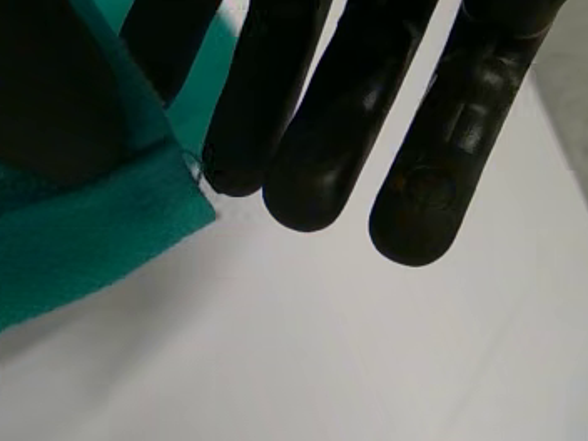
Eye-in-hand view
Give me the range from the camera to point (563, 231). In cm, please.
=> 60.7 cm.
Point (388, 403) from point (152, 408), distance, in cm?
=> It's about 14.2 cm.
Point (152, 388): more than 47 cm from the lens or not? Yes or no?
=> no
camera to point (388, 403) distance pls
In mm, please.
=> 326 mm or so.
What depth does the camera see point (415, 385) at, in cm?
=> 34.8 cm or so.
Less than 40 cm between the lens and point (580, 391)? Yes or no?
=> no
